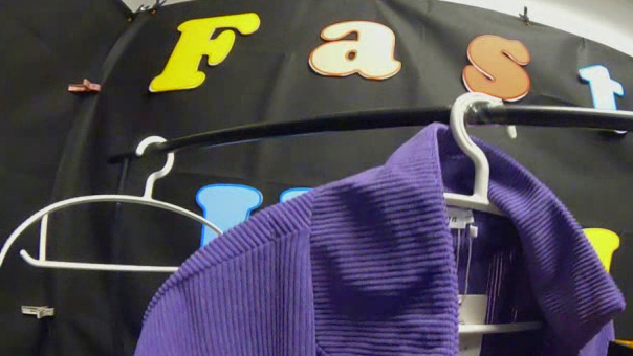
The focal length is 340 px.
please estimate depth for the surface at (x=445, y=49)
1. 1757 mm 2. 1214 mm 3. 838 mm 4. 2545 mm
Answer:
3
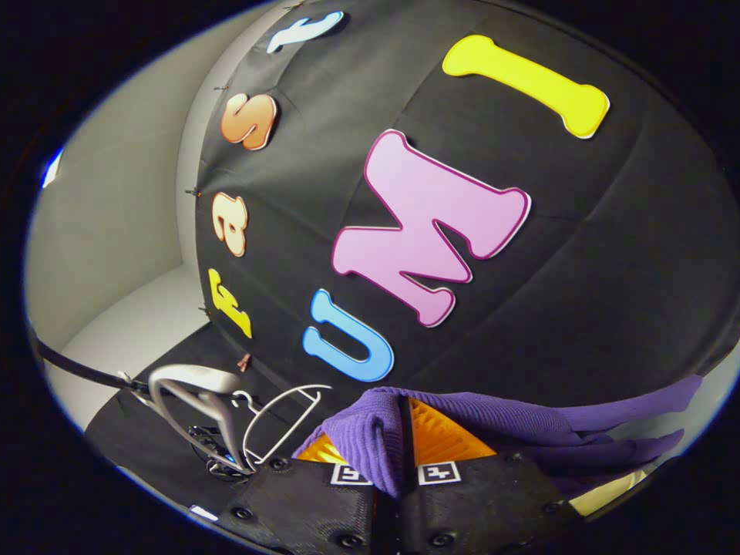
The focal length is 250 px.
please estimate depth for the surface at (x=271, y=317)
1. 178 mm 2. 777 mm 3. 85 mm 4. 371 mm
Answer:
2
